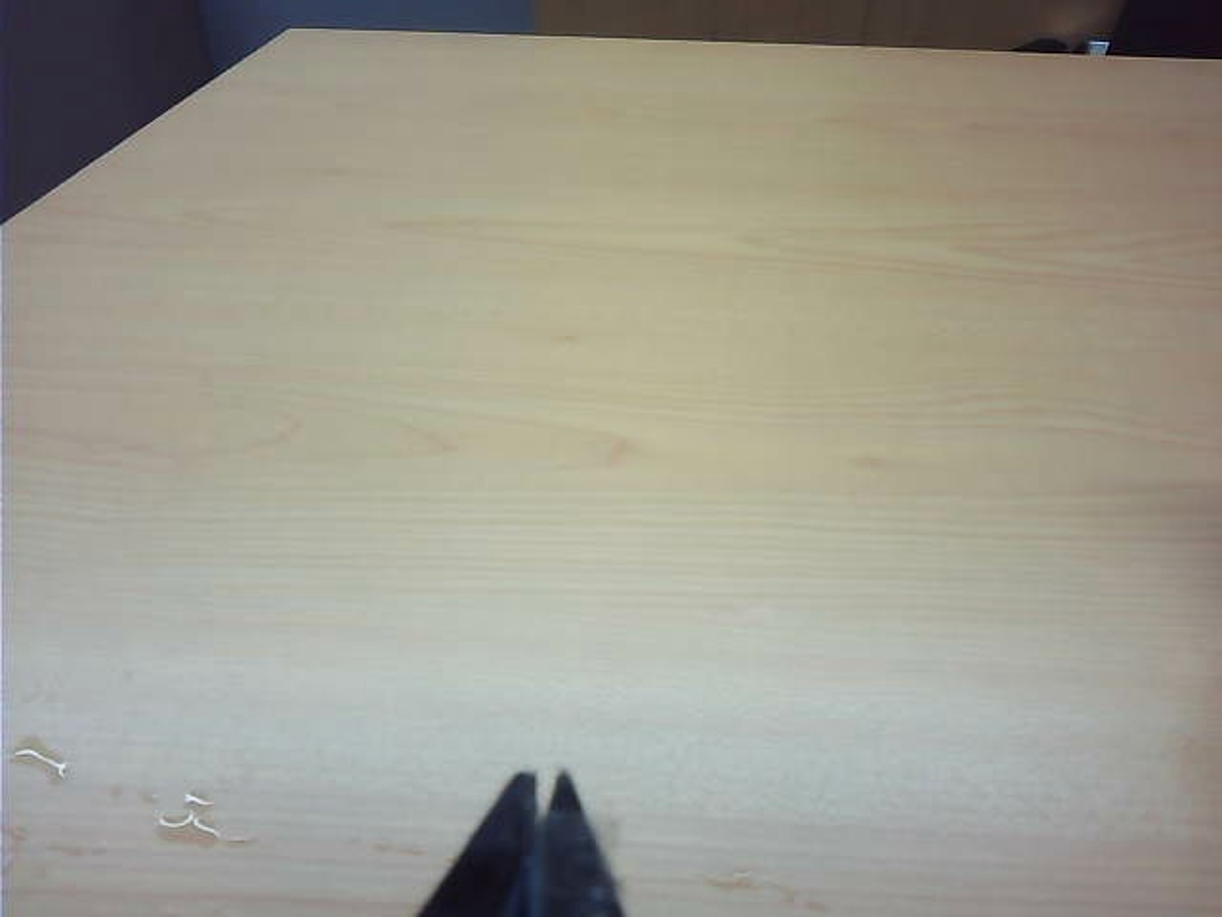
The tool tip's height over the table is 0.116 meters.
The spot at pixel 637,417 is 0.000 meters above the table.
